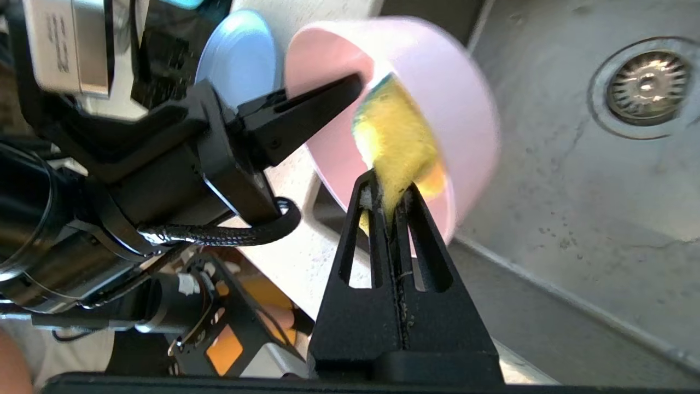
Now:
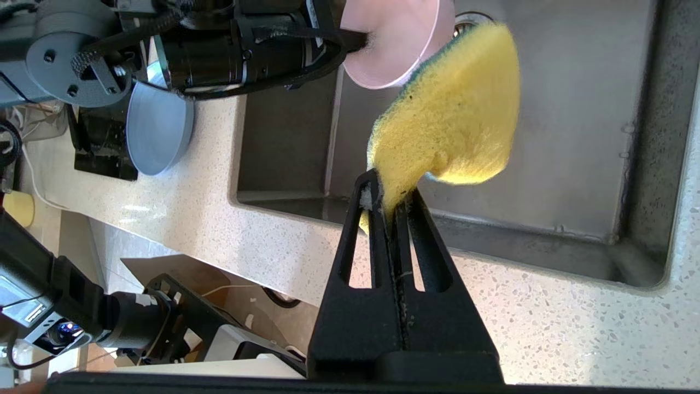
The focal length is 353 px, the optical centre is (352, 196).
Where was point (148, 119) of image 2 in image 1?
[221, 75]
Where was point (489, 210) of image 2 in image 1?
[623, 308]
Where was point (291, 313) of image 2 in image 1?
hidden
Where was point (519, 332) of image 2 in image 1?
out of view
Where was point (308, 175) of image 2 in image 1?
hidden
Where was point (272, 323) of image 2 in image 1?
hidden
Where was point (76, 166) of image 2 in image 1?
[133, 95]
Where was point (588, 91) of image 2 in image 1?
out of view
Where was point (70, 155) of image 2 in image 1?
[128, 79]
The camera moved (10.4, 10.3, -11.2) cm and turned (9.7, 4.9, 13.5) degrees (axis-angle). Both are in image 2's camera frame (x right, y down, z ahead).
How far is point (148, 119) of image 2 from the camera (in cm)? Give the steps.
In image 1: (221, 75)
Lens distortion: small
Without the rotation = (221, 75) rotated by (-9.7, -4.9, -13.5) degrees = (173, 172)
Disparity in y = 172 − 119 = 53 px
Pixels from centre = 172 − 196 = -24 px
Depth = (focal length × move down − pixels from centre × move ahead) ÷ disparity = (353 × 10.3 − (-24) × (-11.2)) ÷ 53 = (3635.9 − 268.8) ÷ 53 = 3367.1 ÷ 53 = 63.5 cm
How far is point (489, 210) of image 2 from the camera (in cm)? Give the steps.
In image 1: (623, 308)
Lens distortion: small
Without the rotation = (623, 308) rotated by (-9.7, -4.9, -13.5) degrees = (615, 303)
Disparity in x = 615 − 489 = 126 px
Pixels from centre = 615 − 352 = 263 px
Depth = (focal length × move right − pixels from centre × move ahead) ÷ disparity = (353 × 10.4 − 263 × (-11.2)) ÷ 126 = (3671.2 − (-2945.6)) ÷ 126 = 6616.8 ÷ 126 = 52.5 cm
